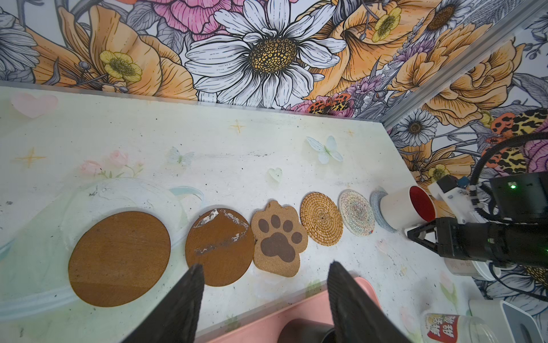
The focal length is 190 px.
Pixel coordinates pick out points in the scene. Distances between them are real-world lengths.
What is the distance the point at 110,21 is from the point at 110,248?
0.313 m

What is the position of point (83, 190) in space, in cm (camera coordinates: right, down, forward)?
(-26.7, 3.5, 28.0)

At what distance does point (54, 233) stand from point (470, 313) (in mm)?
825

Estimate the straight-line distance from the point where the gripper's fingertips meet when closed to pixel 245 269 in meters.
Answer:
0.236

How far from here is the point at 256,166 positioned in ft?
1.368

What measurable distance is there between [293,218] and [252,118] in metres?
0.245

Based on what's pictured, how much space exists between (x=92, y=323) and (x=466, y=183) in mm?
619

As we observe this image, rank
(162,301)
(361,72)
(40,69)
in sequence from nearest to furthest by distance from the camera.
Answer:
(162,301) → (40,69) → (361,72)

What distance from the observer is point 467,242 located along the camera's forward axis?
334mm

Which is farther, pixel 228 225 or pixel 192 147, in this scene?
pixel 192 147

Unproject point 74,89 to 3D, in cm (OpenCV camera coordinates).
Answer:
(-35.5, -12.9, 35.4)

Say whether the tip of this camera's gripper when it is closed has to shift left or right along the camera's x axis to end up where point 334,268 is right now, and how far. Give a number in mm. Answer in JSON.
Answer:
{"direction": "right", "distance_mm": 33}

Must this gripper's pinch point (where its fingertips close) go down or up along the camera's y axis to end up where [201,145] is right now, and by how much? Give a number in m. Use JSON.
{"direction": "up", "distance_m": 0.088}

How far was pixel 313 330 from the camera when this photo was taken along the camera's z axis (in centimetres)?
24.4

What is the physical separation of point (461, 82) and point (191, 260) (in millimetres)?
838

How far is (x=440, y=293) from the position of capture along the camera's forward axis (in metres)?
0.451

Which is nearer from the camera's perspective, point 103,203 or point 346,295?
point 346,295

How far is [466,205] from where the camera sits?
0.358m

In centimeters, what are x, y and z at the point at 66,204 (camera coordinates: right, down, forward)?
(-27.7, 5.1, 26.6)

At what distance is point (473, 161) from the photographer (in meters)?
0.562

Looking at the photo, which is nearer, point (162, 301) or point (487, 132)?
point (162, 301)

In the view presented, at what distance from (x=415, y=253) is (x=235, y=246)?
0.464 metres

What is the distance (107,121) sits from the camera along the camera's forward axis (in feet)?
1.112

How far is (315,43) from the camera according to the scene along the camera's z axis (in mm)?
410

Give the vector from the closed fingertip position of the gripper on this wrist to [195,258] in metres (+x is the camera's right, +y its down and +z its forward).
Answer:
(-0.105, 0.077, 0.190)

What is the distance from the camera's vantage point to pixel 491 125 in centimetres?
52.8

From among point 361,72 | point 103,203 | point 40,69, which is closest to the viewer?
point 103,203
